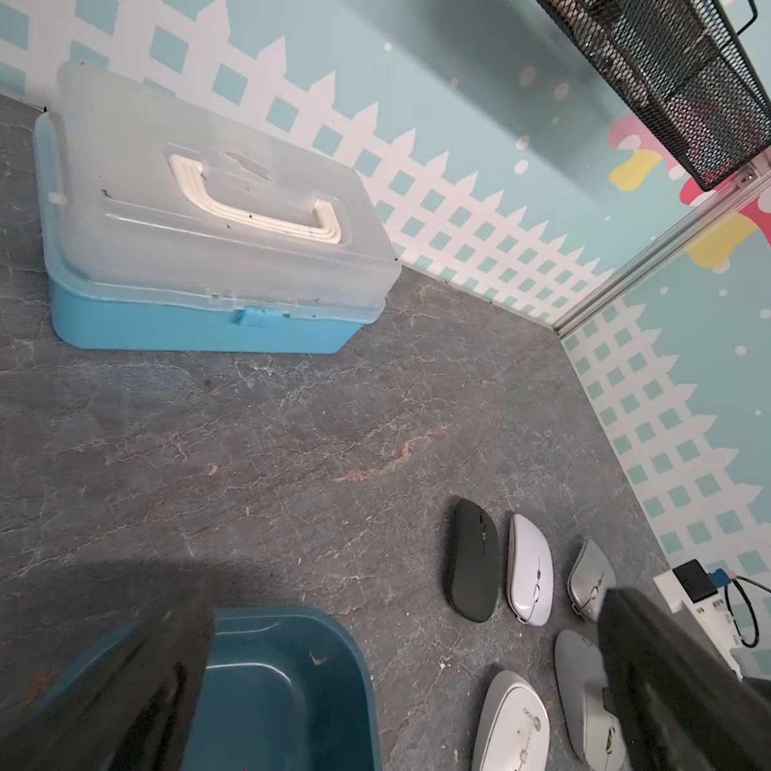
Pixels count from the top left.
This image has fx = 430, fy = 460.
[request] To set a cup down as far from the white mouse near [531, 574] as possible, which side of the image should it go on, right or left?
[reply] left
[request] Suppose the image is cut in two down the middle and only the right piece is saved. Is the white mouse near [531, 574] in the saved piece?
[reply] yes
